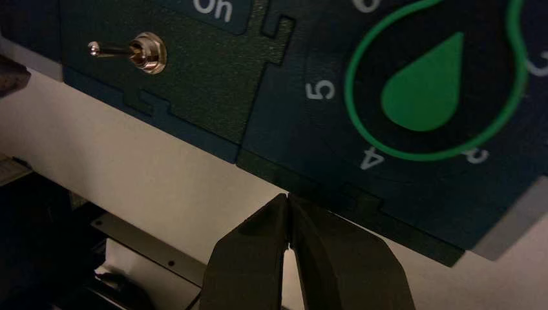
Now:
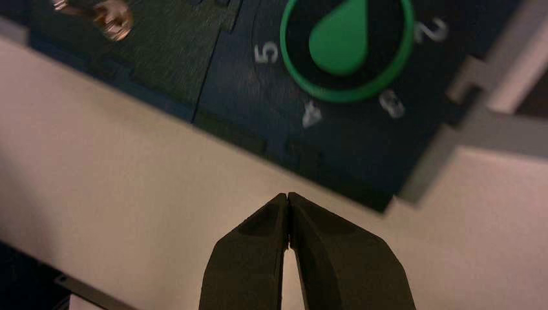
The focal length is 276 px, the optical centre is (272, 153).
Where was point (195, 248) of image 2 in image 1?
[244, 179]
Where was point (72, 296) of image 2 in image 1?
[108, 240]
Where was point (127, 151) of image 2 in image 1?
hidden
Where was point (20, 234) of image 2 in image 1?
[58, 164]
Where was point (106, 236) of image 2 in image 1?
[145, 165]
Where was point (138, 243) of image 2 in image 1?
[180, 174]
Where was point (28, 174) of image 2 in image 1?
[63, 96]
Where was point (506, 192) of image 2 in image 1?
out of view
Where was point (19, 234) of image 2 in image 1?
[56, 164]
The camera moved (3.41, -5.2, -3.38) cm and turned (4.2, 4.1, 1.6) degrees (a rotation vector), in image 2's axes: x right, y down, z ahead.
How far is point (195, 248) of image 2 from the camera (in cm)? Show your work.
Match in image 1: (244, 179)
Lens distortion: small
With the camera's turn undone = (244, 179) rotated by (-4.2, -4.1, -1.6) degrees = (225, 201)
Parallax in y = 201 − 248 = -47 px
Pixels from centre = 201 − 153 = 48 px
Depth = (focal length × move down − pixels from centre × move ahead) / parallax = (276 × (-5.2) − 48 × (-3.38)) / (-47) = (-1435.2 − (-162.24)) / (-47) = -1272.96 / (-47) = 27.1 cm
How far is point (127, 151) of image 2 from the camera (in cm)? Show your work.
Match in image 1: hidden, so can't triangulate
Depth ≈ 24.8 cm
